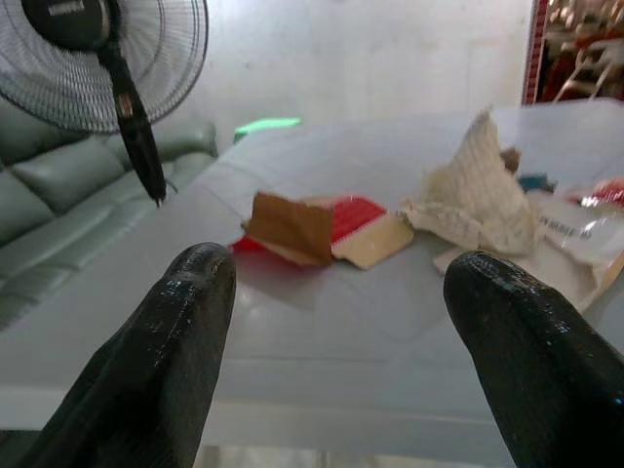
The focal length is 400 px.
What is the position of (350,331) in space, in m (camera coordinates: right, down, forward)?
(0.023, 0.063, 0.263)

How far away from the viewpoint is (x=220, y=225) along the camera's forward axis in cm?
46.5

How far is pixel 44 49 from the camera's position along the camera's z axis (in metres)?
0.69

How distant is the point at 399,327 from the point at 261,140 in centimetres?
64.4

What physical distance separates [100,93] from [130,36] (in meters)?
0.12

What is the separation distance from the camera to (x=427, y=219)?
1.171 feet

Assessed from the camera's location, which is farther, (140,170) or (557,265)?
(140,170)

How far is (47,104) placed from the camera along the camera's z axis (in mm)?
739

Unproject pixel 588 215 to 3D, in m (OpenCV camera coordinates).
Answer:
(0.227, -0.017, 0.326)

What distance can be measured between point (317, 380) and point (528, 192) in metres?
0.28

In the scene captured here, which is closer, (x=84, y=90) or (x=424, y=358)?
(x=424, y=358)

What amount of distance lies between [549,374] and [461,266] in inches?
1.41

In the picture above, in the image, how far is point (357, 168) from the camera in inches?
23.33

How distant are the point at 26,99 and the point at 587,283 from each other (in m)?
0.89

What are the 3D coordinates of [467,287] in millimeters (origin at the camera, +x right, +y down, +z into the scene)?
(35, 12, 92)

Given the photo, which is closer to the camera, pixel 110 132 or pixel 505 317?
pixel 505 317

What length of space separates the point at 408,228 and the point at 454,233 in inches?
1.88

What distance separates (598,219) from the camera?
1.042 feet

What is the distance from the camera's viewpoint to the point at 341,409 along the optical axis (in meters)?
0.21

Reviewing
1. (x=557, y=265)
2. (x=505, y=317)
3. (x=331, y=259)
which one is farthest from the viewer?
(x=331, y=259)

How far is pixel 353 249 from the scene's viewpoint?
0.35 meters

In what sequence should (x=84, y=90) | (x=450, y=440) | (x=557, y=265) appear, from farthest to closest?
1. (x=84, y=90)
2. (x=557, y=265)
3. (x=450, y=440)

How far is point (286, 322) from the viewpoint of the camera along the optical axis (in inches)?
10.99
